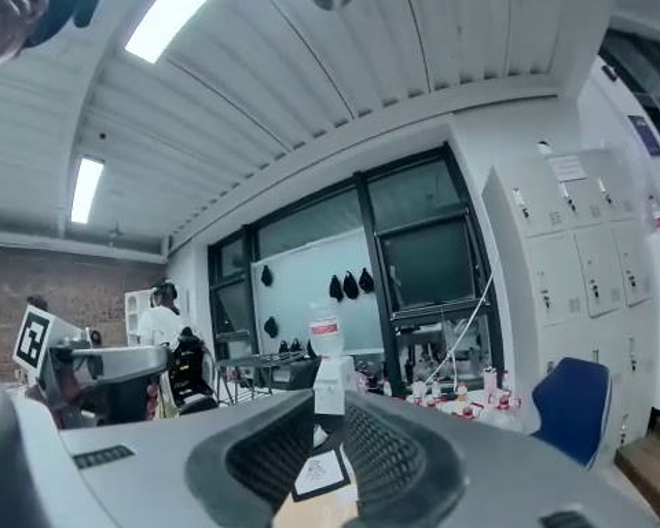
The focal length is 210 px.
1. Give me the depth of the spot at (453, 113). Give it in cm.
That's 151.4 centimeters.
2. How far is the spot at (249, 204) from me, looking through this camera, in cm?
Approximately 249.6 centimeters.
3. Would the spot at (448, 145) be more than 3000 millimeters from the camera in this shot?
no
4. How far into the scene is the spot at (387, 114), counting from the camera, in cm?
It's roughly 172.7 centimeters from the lens.
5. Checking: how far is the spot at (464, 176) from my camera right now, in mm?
It's about 1618 millimeters away.
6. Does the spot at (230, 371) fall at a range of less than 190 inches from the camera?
yes
